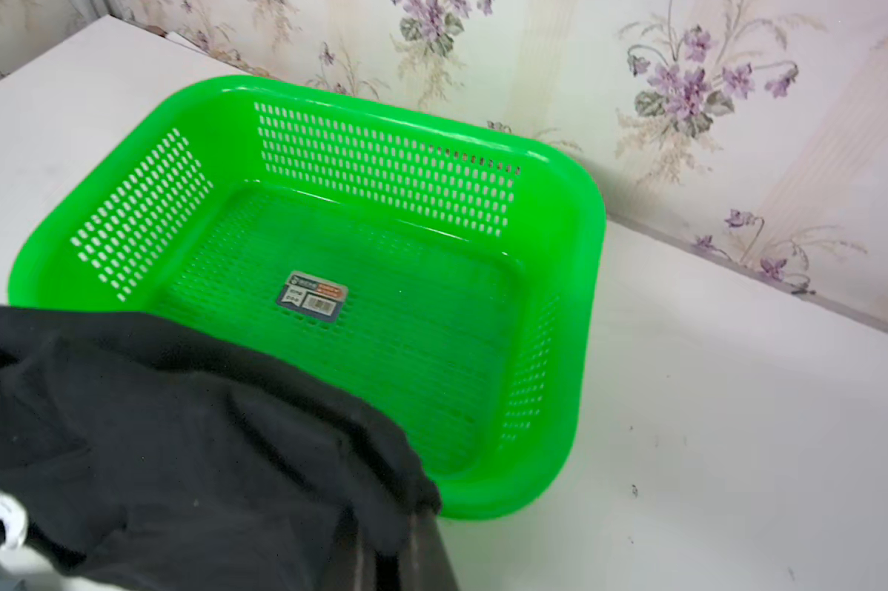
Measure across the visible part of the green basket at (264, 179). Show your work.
Actual span ≈ 37.2 cm
Edges: (118, 145), (581, 372)
Span in the image = √((581 - 118)² + (372 - 145)²) = 516 px
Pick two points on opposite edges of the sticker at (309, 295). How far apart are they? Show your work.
Actual span ≈ 5.3 cm
Edges: (284, 286), (341, 306)
Span in the image = √((341 - 284)² + (306 - 286)²) = 60 px
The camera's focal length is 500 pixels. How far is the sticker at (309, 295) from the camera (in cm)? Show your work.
Depth = focal length · actual span / span in the image = 500 · 5.3 / 60 = 44.2 cm
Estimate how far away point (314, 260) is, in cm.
44.5
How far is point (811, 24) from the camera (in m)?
0.335
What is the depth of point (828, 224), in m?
0.404
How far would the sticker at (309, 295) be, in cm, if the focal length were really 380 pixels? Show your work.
Depth = focal length · actual span / span in the image = 380 · 5.3 / 60 = 33.6 cm
